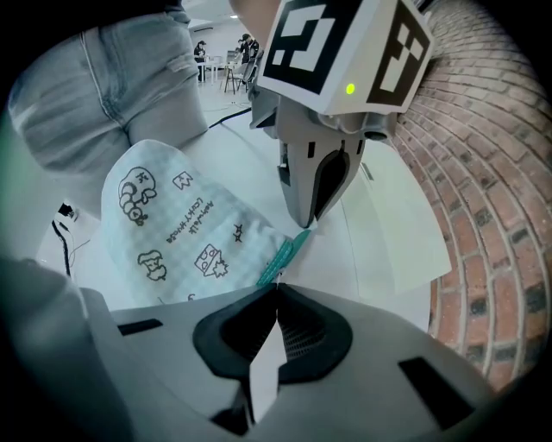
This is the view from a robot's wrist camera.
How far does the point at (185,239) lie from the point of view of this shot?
~9.6 centimeters.

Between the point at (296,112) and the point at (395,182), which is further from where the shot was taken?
The point at (395,182).

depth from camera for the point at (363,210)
~15.6 centimeters.

